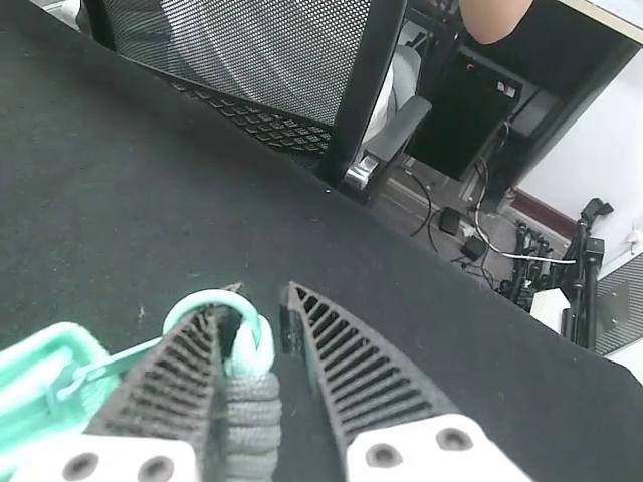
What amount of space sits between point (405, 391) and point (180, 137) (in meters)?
0.291

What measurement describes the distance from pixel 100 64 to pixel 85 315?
212mm

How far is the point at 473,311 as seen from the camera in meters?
0.316

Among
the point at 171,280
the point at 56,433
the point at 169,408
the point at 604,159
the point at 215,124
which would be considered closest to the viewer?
the point at 169,408

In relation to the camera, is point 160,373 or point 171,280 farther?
point 171,280

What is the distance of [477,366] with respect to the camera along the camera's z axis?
0.294 meters

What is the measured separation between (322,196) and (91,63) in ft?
0.680

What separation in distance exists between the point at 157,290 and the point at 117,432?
19.8cm

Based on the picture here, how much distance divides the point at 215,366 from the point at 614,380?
0.322 m

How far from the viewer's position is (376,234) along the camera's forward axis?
0.332 m

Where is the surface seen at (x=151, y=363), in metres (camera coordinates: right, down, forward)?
(-0.033, 0.026, 0.093)

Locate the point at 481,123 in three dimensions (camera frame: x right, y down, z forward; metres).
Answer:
(0.460, -0.311, 1.273)

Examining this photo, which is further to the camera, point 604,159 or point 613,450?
point 604,159

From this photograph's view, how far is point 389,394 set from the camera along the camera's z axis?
91mm

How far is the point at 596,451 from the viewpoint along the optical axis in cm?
28.3

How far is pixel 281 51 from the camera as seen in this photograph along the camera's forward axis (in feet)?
1.598

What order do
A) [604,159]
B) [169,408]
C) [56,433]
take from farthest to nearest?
[604,159] > [56,433] > [169,408]

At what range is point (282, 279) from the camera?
0.293 meters

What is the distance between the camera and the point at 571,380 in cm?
30.7

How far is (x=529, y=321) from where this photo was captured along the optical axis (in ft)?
1.060

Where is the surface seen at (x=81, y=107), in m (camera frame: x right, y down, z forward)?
(-0.168, -0.091, 0.329)

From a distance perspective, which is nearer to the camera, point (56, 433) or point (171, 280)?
point (56, 433)

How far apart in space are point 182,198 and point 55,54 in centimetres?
16.4
